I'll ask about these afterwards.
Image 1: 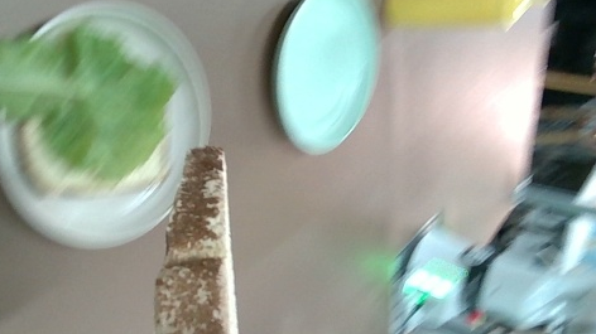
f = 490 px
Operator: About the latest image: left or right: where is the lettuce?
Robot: Left
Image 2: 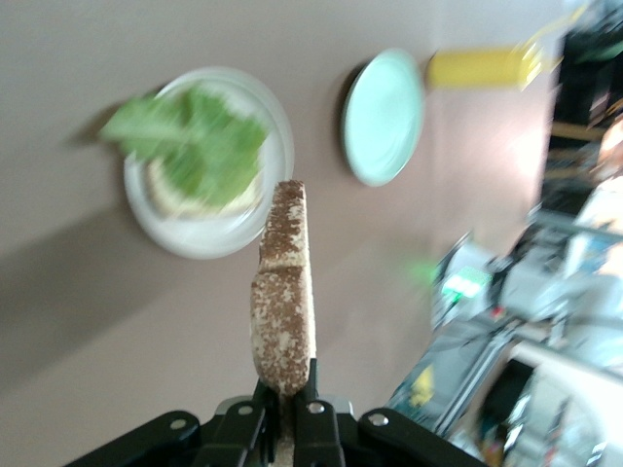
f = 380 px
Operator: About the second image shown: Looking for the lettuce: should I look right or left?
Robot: Left
